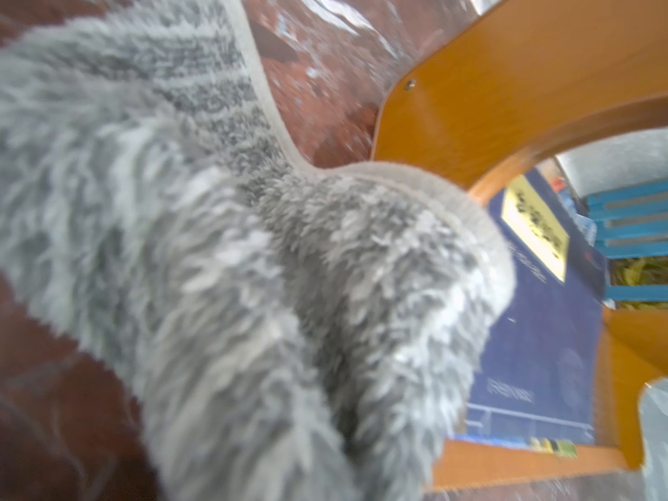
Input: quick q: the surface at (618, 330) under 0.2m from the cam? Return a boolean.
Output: False
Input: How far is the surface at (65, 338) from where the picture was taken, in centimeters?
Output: 7.1cm.
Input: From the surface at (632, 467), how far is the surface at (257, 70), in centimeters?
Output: 53.6cm.
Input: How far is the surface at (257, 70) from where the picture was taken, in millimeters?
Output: 117mm.
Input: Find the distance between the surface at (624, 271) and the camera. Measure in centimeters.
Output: 47.0cm.
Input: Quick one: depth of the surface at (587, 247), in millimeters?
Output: 208mm.
